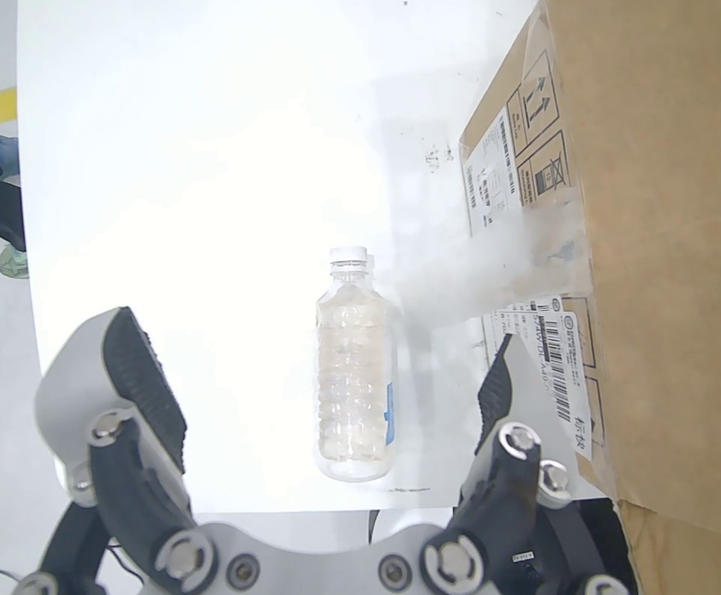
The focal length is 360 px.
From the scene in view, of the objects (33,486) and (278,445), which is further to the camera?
(33,486)

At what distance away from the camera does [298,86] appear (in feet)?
1.053

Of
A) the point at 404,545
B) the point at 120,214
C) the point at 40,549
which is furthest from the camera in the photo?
the point at 40,549

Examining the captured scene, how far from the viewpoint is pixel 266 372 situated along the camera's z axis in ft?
1.052

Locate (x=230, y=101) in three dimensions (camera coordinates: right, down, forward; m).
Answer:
(-0.118, -0.179, 0.320)

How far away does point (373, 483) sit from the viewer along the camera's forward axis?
0.320 meters

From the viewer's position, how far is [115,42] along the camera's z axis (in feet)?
1.045

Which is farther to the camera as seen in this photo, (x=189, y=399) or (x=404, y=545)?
(x=189, y=399)

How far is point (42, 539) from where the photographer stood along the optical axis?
918 mm

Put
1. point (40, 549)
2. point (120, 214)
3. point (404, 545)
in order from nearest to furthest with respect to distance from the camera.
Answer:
point (404, 545) → point (120, 214) → point (40, 549)

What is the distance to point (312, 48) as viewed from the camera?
321 millimetres

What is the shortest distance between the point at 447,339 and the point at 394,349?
0.155ft

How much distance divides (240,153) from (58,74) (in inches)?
8.26

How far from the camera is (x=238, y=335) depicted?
32.1 cm

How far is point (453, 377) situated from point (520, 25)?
311 millimetres

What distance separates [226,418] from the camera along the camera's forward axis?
1.049 feet

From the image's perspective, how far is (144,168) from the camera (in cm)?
31.9

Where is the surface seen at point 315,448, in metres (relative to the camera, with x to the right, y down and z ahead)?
(-0.041, 0.139, 0.320)

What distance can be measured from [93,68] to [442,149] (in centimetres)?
34.2

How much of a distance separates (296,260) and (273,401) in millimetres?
131

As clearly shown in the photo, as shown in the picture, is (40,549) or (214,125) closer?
(214,125)

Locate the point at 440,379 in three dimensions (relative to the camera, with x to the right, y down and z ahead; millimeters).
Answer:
(71, 73, 323)

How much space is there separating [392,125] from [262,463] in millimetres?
329
